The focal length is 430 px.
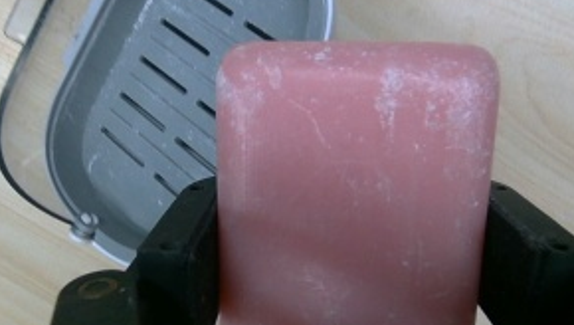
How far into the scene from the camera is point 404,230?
0.072 m

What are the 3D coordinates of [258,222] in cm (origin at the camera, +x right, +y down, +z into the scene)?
(-0.5, 1.0, 7.5)

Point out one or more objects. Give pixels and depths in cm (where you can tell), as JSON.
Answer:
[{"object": "pink soap bar", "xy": [359, 189], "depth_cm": 7.2}, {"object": "grey soap dish", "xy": [185, 52], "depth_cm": 16.7}, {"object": "clear lid", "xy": [24, 155]}]

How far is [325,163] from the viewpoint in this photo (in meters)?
0.072

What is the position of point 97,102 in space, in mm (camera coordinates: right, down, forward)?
(-76, -24, 178)

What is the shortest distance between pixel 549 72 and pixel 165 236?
6.84 inches

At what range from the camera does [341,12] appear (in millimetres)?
184

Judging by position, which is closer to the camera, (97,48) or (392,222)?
(392,222)

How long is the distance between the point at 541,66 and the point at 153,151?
16.3cm

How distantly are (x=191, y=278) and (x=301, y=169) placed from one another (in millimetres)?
25

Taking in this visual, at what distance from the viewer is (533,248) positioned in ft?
0.224

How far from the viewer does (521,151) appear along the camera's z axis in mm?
182

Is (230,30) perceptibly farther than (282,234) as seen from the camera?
Yes

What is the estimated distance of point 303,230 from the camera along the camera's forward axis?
0.074m

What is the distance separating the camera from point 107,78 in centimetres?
17.6

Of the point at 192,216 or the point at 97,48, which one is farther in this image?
the point at 97,48

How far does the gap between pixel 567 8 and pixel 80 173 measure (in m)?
0.209

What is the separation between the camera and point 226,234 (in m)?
0.079
